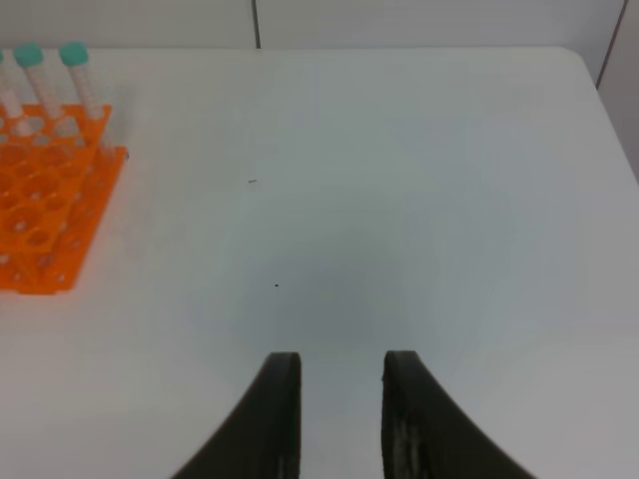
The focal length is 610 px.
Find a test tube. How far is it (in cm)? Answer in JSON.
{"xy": [30, 57], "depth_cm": 48.7}
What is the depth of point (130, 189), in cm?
54.7
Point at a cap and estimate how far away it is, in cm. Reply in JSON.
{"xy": [74, 55], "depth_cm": 48.9}
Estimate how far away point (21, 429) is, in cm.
39.6
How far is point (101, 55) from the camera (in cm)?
69.3
